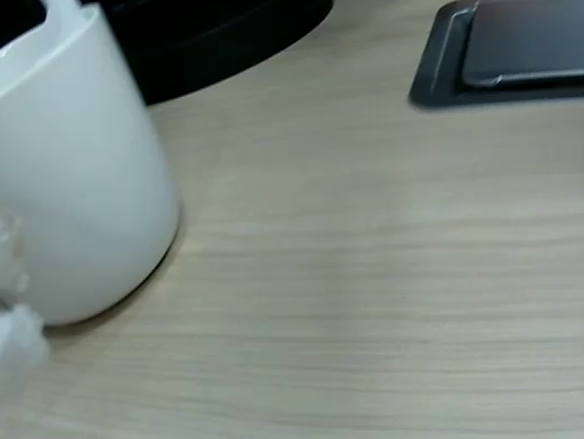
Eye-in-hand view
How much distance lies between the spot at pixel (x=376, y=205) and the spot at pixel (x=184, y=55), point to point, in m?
It comes to 0.167 metres.

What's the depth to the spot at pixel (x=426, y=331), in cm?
Around 14.8 centimetres.

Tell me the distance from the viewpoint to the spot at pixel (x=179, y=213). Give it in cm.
Roughly 22.5 centimetres from the viewpoint.

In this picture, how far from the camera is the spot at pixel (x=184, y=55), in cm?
Depth: 31.6 centimetres.

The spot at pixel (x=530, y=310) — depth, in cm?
About 14.1 centimetres from the camera.

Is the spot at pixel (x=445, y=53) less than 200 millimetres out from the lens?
nope

